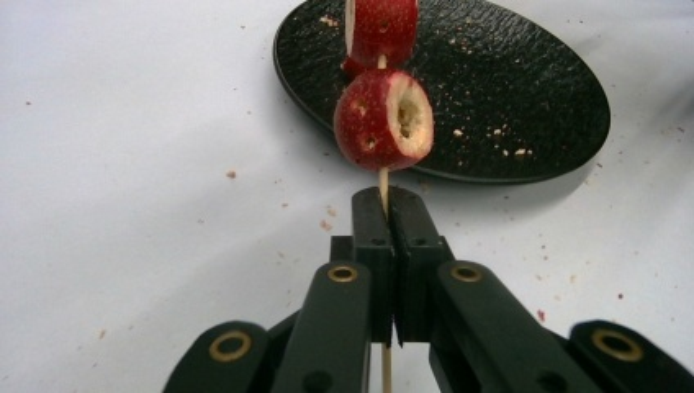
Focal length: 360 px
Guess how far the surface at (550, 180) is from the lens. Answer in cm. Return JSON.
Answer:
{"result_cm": 19.9}
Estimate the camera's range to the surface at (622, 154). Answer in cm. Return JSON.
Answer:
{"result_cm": 22.2}
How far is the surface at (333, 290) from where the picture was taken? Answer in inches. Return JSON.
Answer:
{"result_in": 2.5}
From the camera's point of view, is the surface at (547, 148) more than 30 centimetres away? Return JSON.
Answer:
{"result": false}
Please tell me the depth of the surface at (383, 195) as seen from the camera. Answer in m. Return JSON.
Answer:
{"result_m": 0.092}
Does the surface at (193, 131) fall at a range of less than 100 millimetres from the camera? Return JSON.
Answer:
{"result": false}
